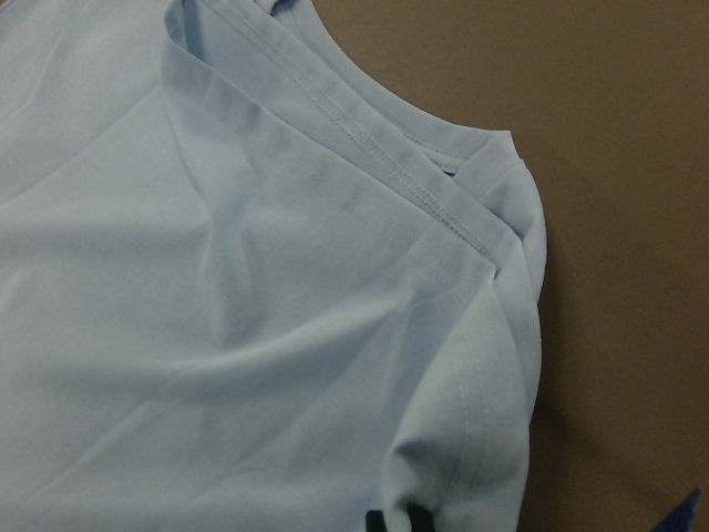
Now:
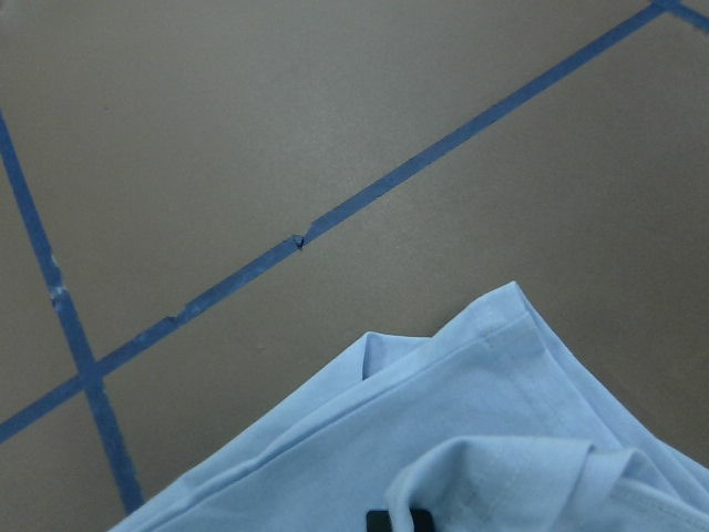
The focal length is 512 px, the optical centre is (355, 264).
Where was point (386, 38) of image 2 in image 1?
out of view
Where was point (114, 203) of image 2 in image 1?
out of view
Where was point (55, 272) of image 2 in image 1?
out of view
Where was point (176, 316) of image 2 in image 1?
out of view
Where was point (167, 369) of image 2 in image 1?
out of view
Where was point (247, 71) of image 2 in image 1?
out of view
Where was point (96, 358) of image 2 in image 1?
out of view
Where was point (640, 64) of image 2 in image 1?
out of view
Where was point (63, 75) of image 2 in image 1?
out of view
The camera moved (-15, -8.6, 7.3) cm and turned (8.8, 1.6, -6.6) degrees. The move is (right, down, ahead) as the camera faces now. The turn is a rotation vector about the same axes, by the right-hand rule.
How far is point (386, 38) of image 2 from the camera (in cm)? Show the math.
Same point in image 1: out of view, so can't triangulate
Depth ~ 34.7 cm
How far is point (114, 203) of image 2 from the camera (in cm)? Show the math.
Same point in image 1: out of view, so can't triangulate
Depth ~ 31.6 cm
